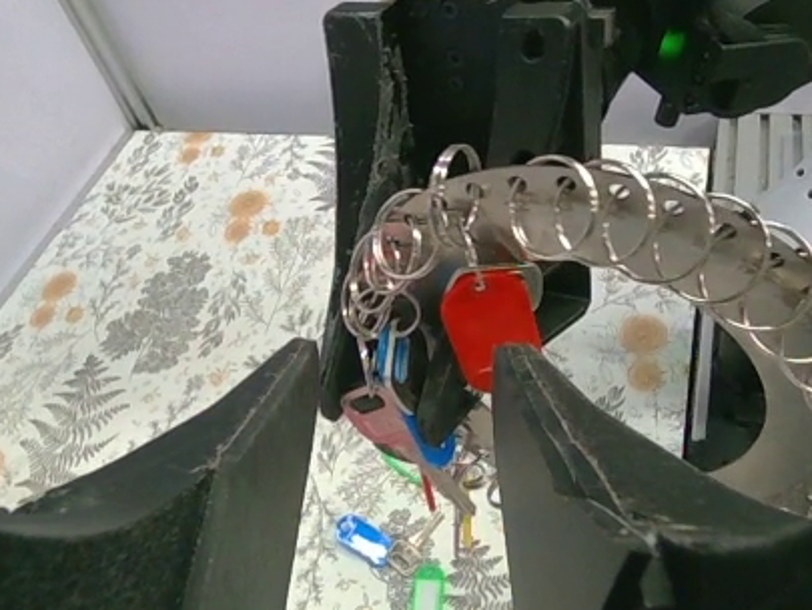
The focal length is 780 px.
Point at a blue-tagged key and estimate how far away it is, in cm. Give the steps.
Position in the image: (359, 540)
Opposite edges: (339, 520), (388, 555)
Size in the image = √((388 − 339)² + (555 − 520)²) = 60 px
Actual size ≈ 4.5 cm
Depth = focal length × actual size / size in the image = 780 × 4.5 / 60 = 58.5 cm
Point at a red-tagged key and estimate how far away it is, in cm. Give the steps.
Position in the image: (492, 328)
Opposite edges: (450, 338), (534, 318)
Size in the image = √((534 − 450)² + (338 − 318)²) = 86 px
Actual size ≈ 2.1 cm
Depth = focal length × actual size / size in the image = 780 × 2.1 / 86 = 19.0 cm
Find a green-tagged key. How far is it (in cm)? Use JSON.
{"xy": [418, 596], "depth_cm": 53.7}
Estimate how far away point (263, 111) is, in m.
0.991
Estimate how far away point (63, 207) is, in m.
0.944
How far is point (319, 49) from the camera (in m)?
0.894
